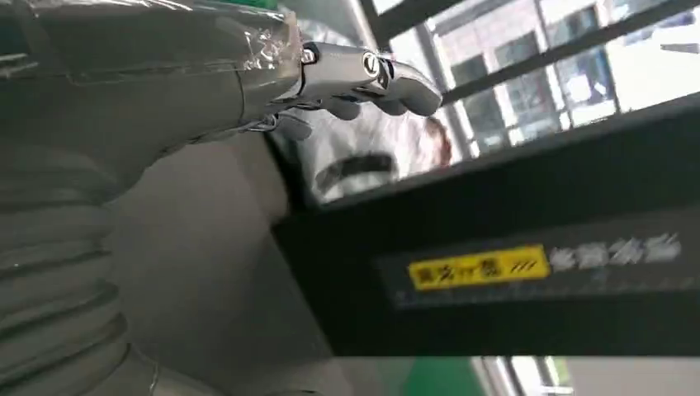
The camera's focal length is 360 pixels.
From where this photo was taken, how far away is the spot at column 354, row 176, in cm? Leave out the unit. 37.6
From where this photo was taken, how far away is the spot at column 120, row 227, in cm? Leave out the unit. 22.8
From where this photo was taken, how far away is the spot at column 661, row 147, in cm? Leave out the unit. 18.4
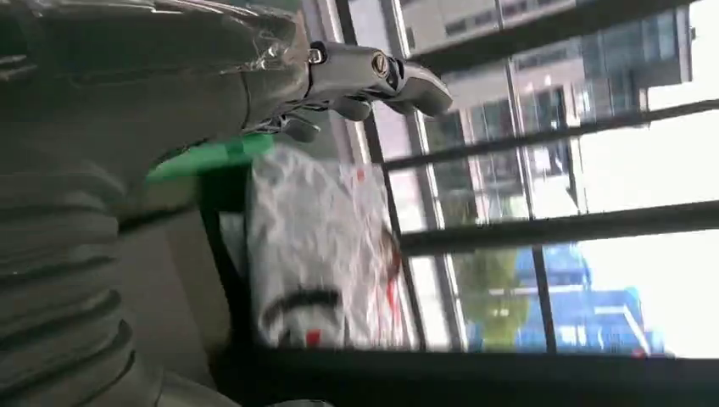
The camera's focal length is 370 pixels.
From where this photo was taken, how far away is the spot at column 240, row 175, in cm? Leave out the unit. 44.3
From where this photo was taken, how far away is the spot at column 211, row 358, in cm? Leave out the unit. 36.4
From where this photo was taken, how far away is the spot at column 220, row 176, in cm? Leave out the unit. 41.4
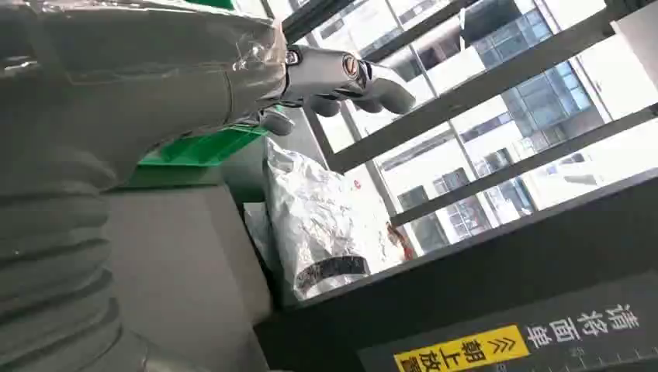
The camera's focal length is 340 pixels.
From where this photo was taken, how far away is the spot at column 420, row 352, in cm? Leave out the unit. 25.8
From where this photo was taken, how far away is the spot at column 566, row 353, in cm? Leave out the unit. 22.2
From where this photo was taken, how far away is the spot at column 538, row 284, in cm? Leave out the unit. 22.7
